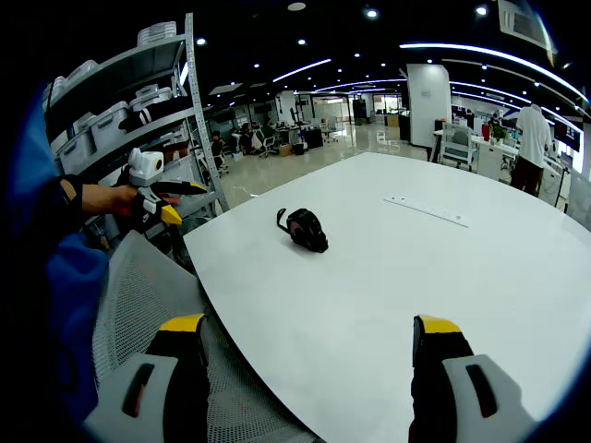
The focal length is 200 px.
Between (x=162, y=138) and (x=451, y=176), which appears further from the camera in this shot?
(x=162, y=138)

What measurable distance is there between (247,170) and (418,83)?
5603mm

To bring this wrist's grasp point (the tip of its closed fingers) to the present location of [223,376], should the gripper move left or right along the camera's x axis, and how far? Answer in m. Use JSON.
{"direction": "left", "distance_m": 0.122}

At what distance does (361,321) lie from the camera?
0.908 feet

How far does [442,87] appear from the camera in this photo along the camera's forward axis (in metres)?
3.387

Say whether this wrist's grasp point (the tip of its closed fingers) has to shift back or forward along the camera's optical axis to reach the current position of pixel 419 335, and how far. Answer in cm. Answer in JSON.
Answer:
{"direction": "back", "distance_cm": 4.9}

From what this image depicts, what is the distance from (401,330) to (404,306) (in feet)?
0.156

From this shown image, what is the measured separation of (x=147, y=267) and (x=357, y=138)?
6251 millimetres

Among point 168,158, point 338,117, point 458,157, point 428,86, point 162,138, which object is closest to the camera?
point 168,158

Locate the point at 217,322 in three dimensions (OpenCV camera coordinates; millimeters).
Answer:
(-173, 195, 336)

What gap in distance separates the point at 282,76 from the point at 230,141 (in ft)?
9.468

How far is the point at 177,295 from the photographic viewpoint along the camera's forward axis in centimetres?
30.2

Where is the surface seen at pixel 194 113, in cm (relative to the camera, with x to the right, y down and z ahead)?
(-60.9, -63.1, 84.7)

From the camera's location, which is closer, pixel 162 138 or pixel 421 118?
pixel 162 138

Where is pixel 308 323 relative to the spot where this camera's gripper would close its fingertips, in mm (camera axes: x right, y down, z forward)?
(6, 97, 167)

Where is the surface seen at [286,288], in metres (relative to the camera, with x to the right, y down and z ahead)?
(-0.031, 0.120, 0.365)

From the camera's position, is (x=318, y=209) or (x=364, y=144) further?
(x=364, y=144)

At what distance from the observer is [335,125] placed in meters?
5.763

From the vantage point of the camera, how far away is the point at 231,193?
3365 mm

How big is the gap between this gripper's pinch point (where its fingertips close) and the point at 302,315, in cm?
20.4

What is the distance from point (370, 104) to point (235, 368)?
755.9 centimetres

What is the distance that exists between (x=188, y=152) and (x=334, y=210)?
45.46 inches

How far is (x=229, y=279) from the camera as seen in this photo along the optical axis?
408mm

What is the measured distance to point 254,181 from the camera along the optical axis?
367.6 cm

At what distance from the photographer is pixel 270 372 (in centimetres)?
22.5

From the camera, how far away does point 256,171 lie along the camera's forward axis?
14.221ft

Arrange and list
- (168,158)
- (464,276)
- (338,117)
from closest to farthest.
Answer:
(464,276), (168,158), (338,117)
